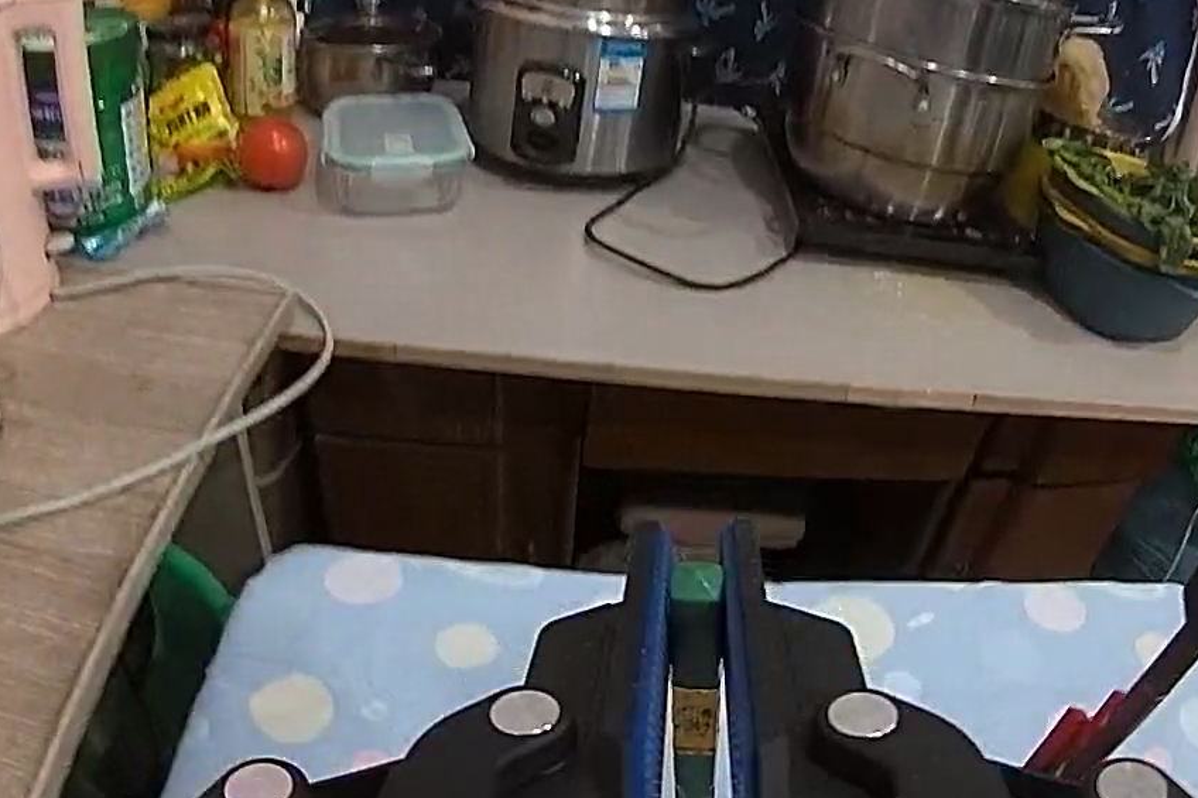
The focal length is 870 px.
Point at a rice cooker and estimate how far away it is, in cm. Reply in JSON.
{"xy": [581, 64], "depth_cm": 84.0}
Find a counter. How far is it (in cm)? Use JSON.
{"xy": [550, 278], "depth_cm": 75.8}
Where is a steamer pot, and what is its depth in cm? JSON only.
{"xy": [926, 52], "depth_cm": 76.9}
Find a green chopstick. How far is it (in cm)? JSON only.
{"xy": [692, 757], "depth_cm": 11.4}
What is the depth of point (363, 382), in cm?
79.5
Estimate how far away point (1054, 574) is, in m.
1.053
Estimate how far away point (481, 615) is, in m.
0.482
